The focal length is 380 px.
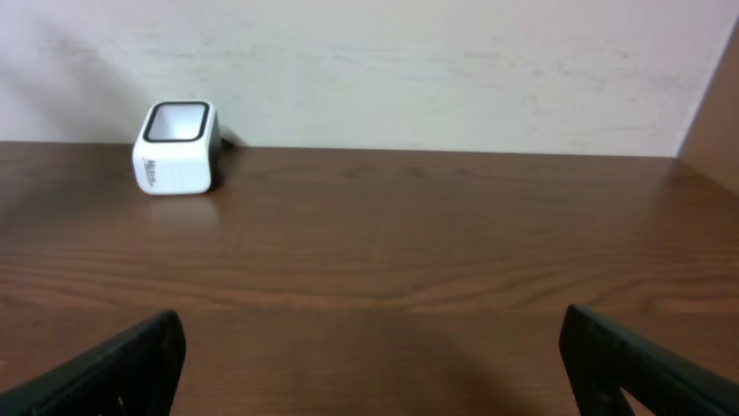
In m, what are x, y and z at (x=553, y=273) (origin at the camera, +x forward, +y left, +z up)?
(0.364, -0.183, -0.065)

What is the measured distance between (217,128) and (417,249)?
12.56 inches

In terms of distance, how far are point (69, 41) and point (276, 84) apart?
292 mm

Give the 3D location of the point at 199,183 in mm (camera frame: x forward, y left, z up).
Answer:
(463, 207, 29)

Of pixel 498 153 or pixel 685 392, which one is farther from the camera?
pixel 498 153

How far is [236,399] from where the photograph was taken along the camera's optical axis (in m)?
0.247

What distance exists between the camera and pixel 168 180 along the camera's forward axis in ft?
1.496

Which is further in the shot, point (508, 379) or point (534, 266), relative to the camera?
point (534, 266)

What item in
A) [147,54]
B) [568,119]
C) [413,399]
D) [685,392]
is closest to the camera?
[685,392]

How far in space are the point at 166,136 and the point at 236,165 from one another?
104 millimetres

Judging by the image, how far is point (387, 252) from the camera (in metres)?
0.385

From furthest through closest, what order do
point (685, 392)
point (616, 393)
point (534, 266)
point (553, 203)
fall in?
1. point (553, 203)
2. point (534, 266)
3. point (616, 393)
4. point (685, 392)

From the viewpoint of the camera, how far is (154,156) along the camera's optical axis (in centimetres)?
44.0

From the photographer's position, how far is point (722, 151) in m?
0.547

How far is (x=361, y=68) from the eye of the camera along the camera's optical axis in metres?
0.551

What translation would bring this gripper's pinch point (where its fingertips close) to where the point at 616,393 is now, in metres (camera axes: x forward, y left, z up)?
(-0.014, -0.055, -0.006)

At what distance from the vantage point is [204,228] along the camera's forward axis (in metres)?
0.412

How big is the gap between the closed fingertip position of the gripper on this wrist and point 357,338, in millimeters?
209

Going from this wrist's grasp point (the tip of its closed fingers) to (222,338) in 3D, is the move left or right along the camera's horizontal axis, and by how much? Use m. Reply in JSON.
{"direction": "left", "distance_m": 0.111}

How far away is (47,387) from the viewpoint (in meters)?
0.061

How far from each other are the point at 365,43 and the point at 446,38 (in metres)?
0.115

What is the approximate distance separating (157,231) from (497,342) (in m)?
0.358

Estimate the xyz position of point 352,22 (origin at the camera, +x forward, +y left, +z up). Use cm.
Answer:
(51.9, 1.9, 25.5)

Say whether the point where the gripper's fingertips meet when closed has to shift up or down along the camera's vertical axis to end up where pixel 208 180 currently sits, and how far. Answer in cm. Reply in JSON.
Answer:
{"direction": "up", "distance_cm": 6.7}

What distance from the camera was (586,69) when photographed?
557 mm

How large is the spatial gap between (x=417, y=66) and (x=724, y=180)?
0.480 metres

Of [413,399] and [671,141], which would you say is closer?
[413,399]
